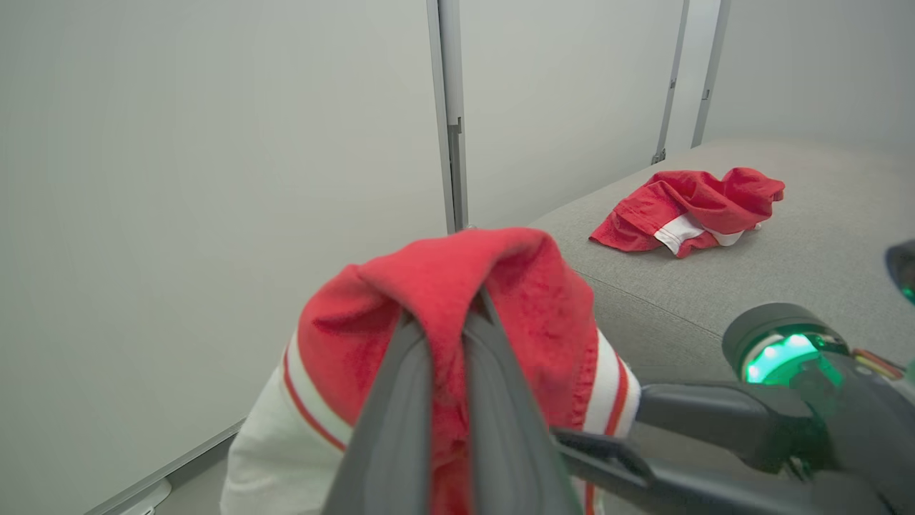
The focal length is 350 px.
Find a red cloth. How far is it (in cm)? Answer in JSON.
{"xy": [725, 204], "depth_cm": 42.6}
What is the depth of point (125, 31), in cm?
37.9
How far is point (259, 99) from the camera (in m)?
0.49
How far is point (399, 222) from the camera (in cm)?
73.2
